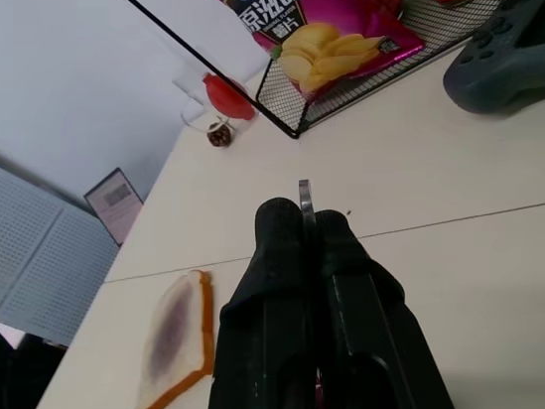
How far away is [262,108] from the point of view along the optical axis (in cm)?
42.2

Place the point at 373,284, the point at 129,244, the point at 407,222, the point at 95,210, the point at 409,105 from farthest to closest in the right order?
the point at 95,210
the point at 129,244
the point at 409,105
the point at 407,222
the point at 373,284

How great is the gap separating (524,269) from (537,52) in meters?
0.114

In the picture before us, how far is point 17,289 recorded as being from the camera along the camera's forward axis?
4.409 ft

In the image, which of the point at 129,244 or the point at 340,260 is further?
the point at 129,244

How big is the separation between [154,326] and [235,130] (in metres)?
0.318

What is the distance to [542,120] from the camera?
23.1cm

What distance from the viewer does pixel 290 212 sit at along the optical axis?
0.094 meters

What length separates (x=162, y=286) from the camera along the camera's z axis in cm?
51.0

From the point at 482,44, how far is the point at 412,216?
116 mm

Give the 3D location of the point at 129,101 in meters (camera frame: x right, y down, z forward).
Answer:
(-0.331, -0.238, 0.891)

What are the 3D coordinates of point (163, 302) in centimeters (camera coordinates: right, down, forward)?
(-12.7, 11.4, 45.2)

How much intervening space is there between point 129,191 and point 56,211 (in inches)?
24.20

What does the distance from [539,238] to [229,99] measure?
444mm

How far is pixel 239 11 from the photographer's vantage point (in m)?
0.359

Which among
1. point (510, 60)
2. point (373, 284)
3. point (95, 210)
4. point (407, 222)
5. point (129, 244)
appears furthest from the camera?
point (95, 210)

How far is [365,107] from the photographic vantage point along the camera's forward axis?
1.237 feet

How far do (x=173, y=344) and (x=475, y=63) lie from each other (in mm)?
347

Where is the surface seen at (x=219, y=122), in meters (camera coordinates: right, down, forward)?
(-0.081, -0.125, 0.595)

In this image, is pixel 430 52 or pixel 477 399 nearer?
pixel 477 399

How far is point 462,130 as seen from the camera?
0.896 ft

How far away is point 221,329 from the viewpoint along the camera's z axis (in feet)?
0.216

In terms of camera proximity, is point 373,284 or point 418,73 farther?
point 418,73
